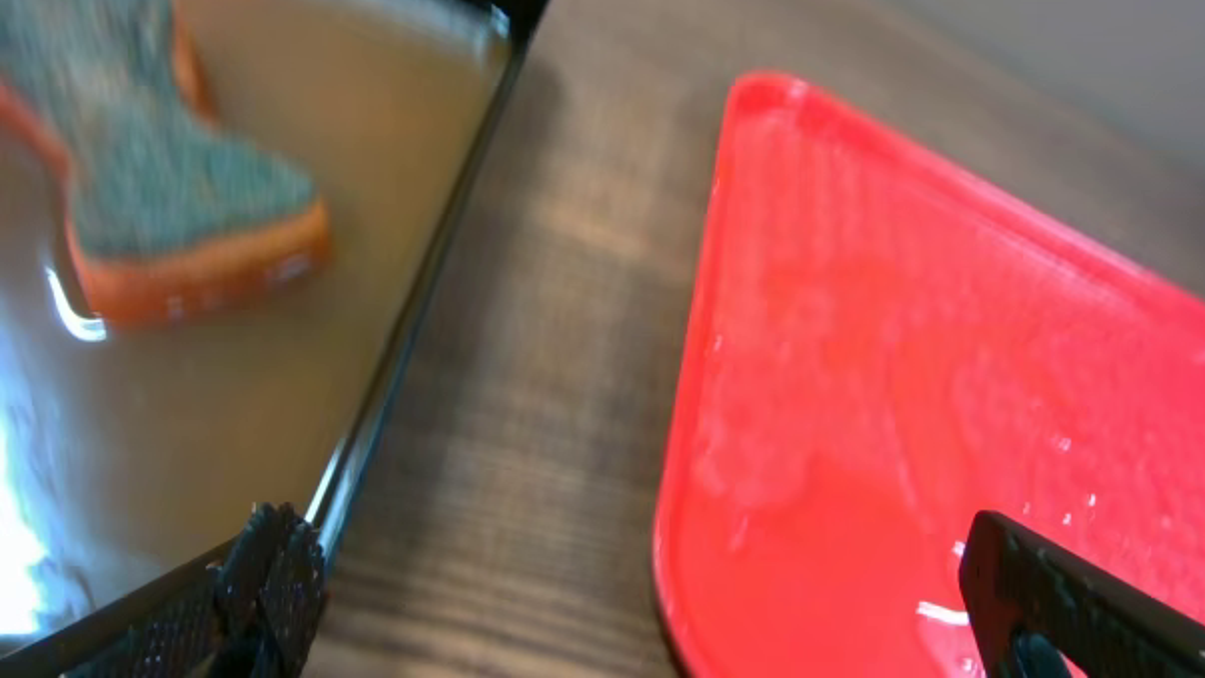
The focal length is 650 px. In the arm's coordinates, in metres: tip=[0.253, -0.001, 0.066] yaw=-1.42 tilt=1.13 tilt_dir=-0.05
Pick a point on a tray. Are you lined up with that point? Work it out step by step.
Tray: pixel (948, 367)
Where the gripper would land if lowered straight down: (502, 641)
Error right in the picture ≈ 0.181 m
Error up in the picture ≈ 0.122 m
Picture right, in the arm's axes = (cos(yaw), sin(yaw)) = (cos(-1.42), sin(-1.42)) = (0.150, -0.989)
Picture up, in the arm's axes = (-sin(yaw), cos(yaw)) = (0.989, 0.150)
Move = error right × picture right + error up × picture up = 0.181 × (0.150, -0.989) + 0.122 × (0.989, 0.150) = (0.148, -0.161) m
New position = tip + move = (0.253, -0.001) + (0.148, -0.161) = (0.401, -0.162) m
Distance to move = √(0.148² + (-0.161)²) = 0.219 m
Lined up (within 0.02 m)? 0.219 ≥ 0.02, so no
